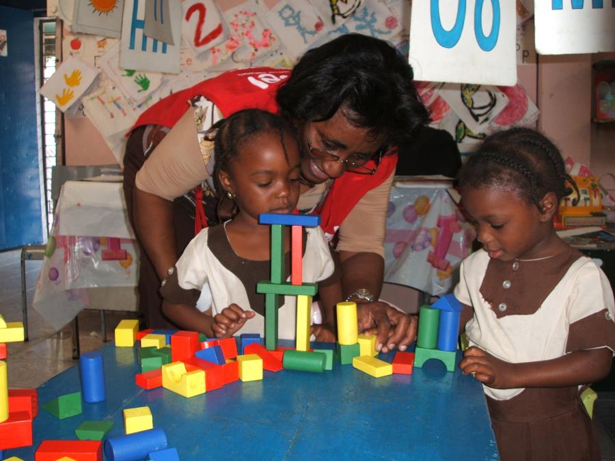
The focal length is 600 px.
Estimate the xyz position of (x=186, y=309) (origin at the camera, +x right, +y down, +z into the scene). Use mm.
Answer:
(-286, 187, 1417)

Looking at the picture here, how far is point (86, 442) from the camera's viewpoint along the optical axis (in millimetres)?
745

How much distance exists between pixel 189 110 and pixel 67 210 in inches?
63.4

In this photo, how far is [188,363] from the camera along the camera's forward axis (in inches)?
40.2

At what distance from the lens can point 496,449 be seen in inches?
29.4

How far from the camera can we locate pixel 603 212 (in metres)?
2.62

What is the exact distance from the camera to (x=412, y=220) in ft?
8.95

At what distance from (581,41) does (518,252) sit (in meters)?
0.54

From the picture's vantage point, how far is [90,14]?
3609 mm

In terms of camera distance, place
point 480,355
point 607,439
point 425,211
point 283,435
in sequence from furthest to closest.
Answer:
point 425,211 → point 607,439 → point 480,355 → point 283,435

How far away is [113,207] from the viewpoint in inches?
111

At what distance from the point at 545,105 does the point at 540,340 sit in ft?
8.33

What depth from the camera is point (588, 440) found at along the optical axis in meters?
1.26

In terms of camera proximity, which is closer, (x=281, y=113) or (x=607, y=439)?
(x=281, y=113)

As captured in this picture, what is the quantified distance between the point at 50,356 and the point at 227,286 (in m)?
1.98

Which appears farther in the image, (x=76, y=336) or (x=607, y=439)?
(x=76, y=336)

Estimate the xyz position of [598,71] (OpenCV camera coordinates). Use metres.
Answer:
(1.64, -0.90, 3.38)

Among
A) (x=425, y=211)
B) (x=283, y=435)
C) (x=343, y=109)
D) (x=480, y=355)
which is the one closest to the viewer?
(x=283, y=435)

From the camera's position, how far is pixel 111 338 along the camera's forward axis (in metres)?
3.39

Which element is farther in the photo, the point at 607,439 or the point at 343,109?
the point at 607,439

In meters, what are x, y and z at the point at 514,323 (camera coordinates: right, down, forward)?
(0.44, 0.20, 1.28)

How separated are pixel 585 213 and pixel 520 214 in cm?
150

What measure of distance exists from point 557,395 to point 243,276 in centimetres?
73
